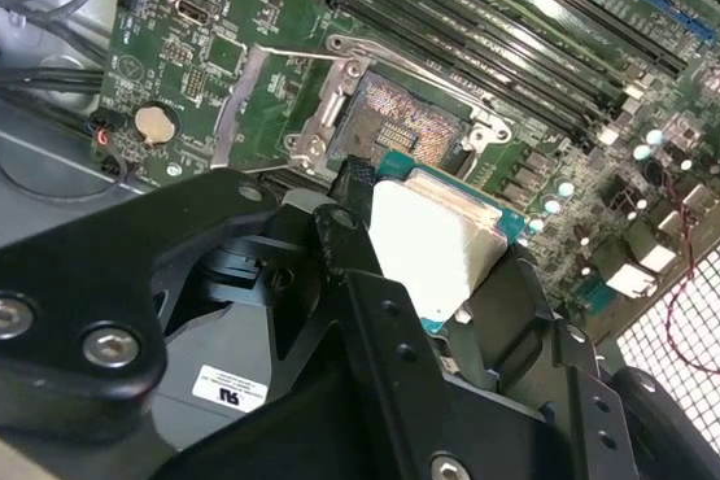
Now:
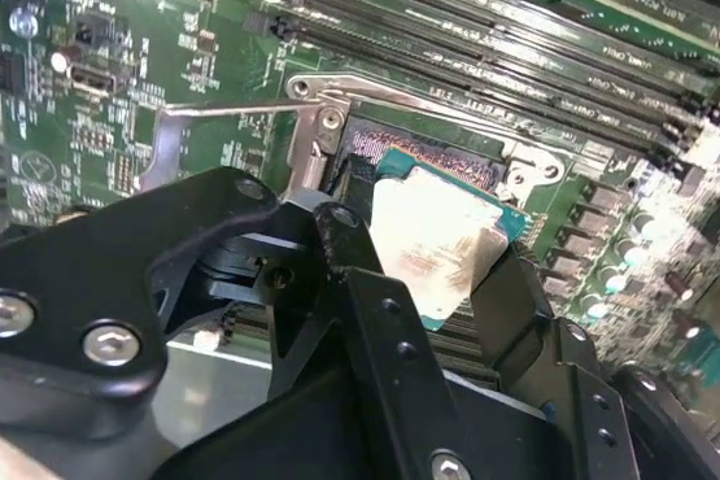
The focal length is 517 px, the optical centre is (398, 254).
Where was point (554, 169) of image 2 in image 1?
[505, 133]
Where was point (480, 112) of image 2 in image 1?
[459, 83]
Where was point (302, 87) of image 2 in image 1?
[337, 43]
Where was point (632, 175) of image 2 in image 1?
[559, 148]
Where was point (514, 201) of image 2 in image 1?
[473, 151]
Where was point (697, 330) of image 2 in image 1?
[588, 269]
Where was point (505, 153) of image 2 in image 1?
[472, 116]
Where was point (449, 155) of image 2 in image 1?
[432, 110]
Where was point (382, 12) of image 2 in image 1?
[402, 1]
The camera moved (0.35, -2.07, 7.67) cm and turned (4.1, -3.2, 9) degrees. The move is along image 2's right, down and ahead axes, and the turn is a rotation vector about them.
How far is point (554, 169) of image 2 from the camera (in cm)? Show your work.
In image 1: (505, 133)
Lens distortion: small
With the camera's turn undone = (505, 133) rotated by (-4.1, 3.2, -9) degrees = (516, 153)
Parallax in x = 516 - 554 = -38 px
Pixels from centre = 516 - 398 = 118 px
Depth = (focal length * move right - pixels from centre * move ahead) / parallax = (517 * 0.35 - 118 * 7.67) / (-38) = (180.95 - 905.06) / (-38) = -724.11 / (-38) = 19.1 cm
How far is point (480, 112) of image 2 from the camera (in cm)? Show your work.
In image 1: (459, 83)
Lens distortion: small
With the camera's turn undone = (459, 83) rotated by (-4.1, 3.2, -9) degrees = (462, 113)
Parallax in x = 462 - 480 = -18 px
Pixels from centre = 462 - 398 = 64 px
Depth = (focal length * move right - pixels from centre * move ahead) / parallax = (517 * 0.35 - 64 * 7.67) / (-18) = (180.95 - 490.88) / (-18) = -309.93 / (-18) = 17.2 cm
